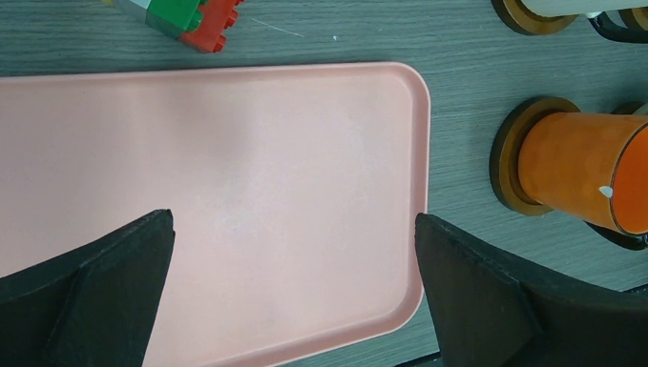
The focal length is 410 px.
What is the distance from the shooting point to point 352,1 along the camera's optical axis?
28.4cm

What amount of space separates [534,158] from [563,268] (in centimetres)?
16.6

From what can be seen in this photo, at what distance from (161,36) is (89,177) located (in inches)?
3.80

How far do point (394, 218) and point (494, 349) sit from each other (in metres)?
0.250

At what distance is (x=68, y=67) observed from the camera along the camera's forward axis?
22.5 centimetres

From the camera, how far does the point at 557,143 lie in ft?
1.093

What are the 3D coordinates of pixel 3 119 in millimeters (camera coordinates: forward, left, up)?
(216, 179, 35)

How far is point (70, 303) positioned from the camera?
3.20 inches

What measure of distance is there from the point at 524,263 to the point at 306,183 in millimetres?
213

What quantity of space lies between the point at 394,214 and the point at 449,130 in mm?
82

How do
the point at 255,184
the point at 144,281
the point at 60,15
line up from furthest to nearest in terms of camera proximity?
the point at 255,184 → the point at 60,15 → the point at 144,281

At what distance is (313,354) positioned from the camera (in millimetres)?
327

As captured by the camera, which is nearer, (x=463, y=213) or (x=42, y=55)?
(x=42, y=55)

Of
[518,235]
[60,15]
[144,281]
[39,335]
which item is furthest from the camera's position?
[518,235]

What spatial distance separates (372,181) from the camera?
0.325m

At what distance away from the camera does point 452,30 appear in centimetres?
32.2

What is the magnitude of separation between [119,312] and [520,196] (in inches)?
14.07

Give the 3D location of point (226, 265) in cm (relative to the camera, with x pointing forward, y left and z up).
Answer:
(29.3, 7.0, -5.8)

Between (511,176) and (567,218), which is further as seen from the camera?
(567,218)

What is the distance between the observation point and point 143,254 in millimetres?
119

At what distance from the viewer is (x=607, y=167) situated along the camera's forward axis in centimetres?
29.4

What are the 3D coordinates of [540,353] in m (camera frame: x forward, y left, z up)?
(0.075, -0.038, -0.030)
